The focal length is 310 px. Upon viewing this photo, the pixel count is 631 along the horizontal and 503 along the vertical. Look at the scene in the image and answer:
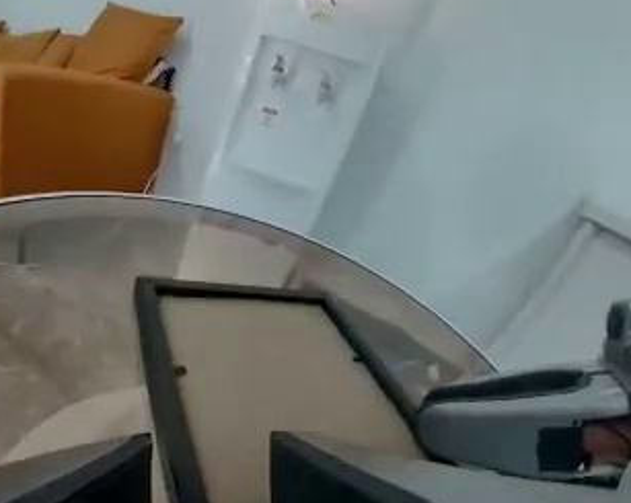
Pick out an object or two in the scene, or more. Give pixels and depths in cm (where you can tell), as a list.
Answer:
- water dispenser (340, 40)
- orange sofa (54, 97): 56.8 cm

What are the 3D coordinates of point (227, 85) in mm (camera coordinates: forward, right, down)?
(1038, -282, -608)

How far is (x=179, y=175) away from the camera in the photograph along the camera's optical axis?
1162 millimetres

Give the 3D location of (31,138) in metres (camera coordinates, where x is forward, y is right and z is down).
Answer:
(0.547, -0.672, -0.317)

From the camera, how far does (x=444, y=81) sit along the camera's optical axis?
3.126 feet

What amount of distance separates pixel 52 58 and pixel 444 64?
1421 mm

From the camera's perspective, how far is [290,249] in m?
0.403

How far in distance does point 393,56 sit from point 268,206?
0.644 metres

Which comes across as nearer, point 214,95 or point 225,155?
point 225,155

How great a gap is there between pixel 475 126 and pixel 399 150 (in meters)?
0.255

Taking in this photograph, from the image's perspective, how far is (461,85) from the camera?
949 mm

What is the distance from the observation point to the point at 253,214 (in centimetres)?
80.3

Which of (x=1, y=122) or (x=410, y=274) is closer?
(x=1, y=122)

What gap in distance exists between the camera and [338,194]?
1108 mm

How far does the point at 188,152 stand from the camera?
1.130m

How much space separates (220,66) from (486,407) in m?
1.219

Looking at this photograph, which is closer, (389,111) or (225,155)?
(225,155)

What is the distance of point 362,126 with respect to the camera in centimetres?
103.2
